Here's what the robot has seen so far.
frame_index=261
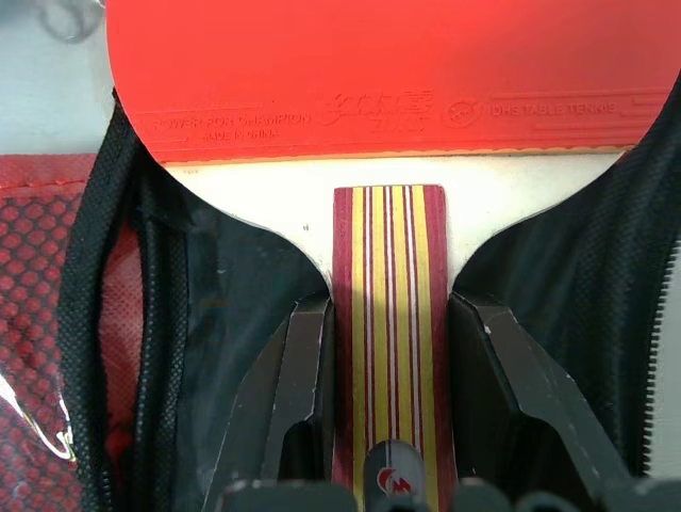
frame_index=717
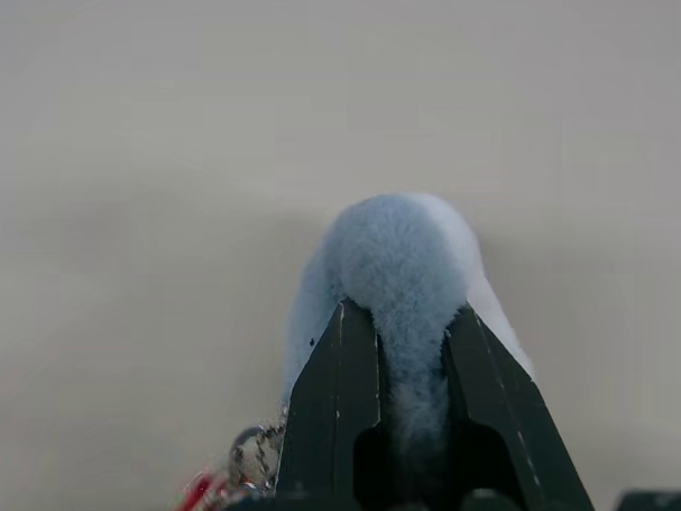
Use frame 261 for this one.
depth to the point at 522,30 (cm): 9
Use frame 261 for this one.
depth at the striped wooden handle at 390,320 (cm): 8
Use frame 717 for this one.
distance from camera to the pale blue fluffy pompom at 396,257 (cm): 8
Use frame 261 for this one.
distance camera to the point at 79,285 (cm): 11
